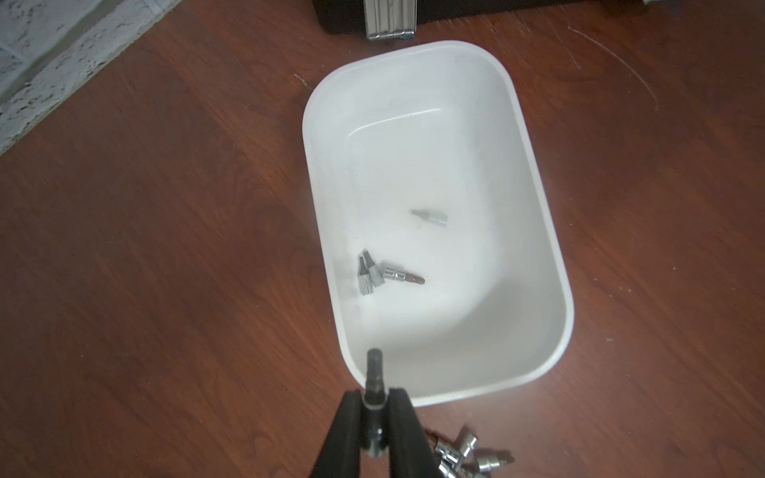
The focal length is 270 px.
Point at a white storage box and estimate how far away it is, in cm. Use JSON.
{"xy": [413, 144], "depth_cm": 27.2}
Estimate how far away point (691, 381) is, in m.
0.233
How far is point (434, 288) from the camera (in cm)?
25.5
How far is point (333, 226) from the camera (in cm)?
22.5
